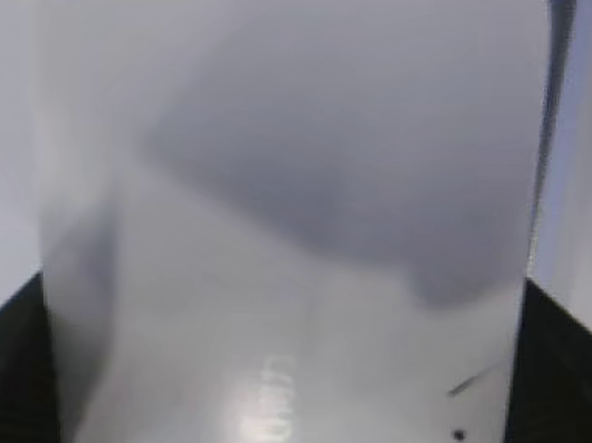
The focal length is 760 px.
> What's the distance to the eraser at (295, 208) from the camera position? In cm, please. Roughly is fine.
I'd estimate 9 centimeters.
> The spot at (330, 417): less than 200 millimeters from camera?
yes
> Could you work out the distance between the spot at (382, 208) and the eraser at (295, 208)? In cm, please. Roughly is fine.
Estimated: 1 centimeter.
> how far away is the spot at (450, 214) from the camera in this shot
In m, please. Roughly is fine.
Its depth is about 0.09 meters.
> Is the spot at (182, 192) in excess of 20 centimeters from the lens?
no
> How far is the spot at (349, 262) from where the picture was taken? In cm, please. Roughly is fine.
Somewhere near 10 centimeters.
